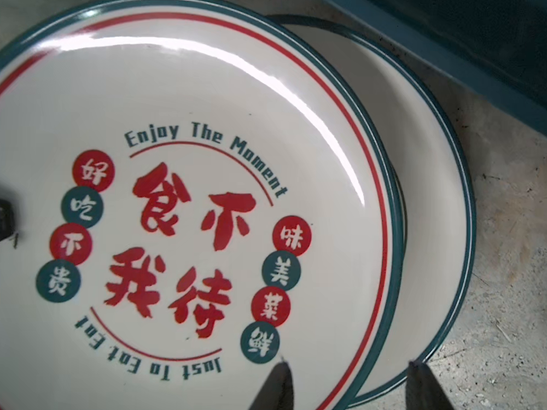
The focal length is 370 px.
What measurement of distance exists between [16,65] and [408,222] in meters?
0.186

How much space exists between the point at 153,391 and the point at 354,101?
6.27 inches

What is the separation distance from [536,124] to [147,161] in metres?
0.166

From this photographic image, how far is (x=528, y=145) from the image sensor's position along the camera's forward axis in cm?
17.1

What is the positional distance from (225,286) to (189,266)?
0.063 feet

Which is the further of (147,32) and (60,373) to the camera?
(60,373)

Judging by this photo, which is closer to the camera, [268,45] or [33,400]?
[268,45]

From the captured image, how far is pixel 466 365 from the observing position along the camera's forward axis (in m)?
0.207

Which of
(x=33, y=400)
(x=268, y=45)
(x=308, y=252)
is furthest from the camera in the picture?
(x=33, y=400)

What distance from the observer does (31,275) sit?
0.202m

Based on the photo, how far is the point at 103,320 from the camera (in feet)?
0.663

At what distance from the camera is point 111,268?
0.199m

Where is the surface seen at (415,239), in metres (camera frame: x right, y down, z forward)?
(0.074, 0.017, 0.182)

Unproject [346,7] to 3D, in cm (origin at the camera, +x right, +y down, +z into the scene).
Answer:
(2.8, -7.0, 13.2)

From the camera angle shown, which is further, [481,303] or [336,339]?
[481,303]

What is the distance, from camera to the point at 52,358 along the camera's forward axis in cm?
20.4

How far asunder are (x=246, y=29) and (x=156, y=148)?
0.069m

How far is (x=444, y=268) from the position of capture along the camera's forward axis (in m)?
0.173

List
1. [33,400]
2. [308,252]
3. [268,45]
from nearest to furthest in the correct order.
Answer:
[268,45], [308,252], [33,400]

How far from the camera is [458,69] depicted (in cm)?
12.0

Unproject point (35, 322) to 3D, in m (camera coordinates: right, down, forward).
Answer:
(-0.107, 0.050, 0.204)

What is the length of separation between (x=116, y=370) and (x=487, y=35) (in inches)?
9.45

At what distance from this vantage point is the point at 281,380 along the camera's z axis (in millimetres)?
89
